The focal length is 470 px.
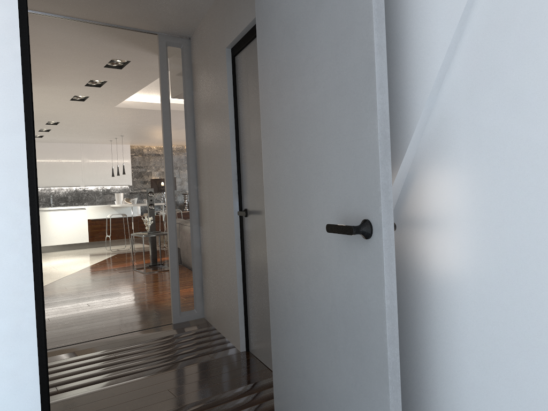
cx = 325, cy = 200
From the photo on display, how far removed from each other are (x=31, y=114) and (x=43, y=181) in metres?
10.7

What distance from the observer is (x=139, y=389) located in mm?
2693

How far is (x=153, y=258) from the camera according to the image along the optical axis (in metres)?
7.76

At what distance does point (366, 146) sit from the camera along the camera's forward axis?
139 centimetres

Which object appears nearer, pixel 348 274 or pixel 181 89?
pixel 348 274

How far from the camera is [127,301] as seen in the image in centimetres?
505

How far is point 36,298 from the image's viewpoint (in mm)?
1590

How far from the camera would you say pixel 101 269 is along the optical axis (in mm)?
7548

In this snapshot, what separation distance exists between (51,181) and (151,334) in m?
8.79

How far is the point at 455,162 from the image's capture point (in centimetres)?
131

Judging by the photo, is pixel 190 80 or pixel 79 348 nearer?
pixel 79 348

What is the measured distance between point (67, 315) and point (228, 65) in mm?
3039

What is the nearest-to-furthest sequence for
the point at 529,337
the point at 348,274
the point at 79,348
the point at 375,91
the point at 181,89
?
the point at 529,337
the point at 375,91
the point at 348,274
the point at 79,348
the point at 181,89

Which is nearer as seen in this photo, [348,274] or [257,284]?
[348,274]

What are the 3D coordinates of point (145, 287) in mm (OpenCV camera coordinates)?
(-2237, 1072, 5848)

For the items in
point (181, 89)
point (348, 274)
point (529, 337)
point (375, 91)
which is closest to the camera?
point (529, 337)

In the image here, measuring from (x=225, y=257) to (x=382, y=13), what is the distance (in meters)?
2.53

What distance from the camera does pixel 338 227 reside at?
145 centimetres

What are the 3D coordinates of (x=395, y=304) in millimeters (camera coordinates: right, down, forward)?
(200, 298, 1356)

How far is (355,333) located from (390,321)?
0.19m

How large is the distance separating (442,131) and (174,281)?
330 centimetres

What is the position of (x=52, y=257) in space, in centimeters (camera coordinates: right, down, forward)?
(-558, 115, 960)

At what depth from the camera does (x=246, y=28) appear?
285 centimetres
